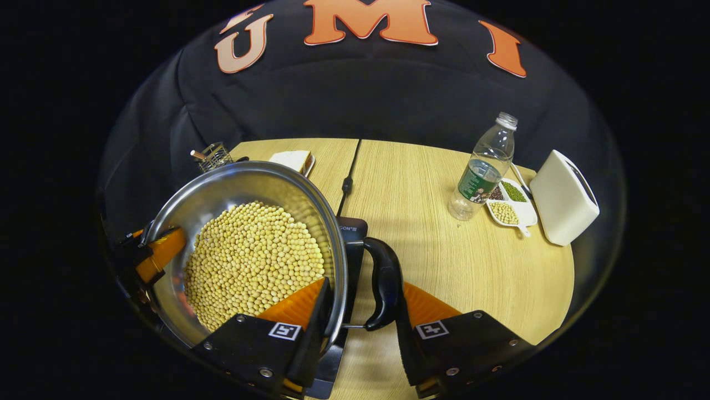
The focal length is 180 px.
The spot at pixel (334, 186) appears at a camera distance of 39.9 cm.
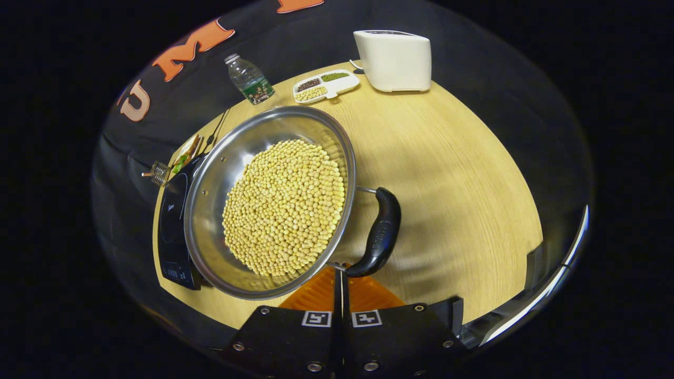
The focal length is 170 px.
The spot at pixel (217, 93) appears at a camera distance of 40.0 cm.
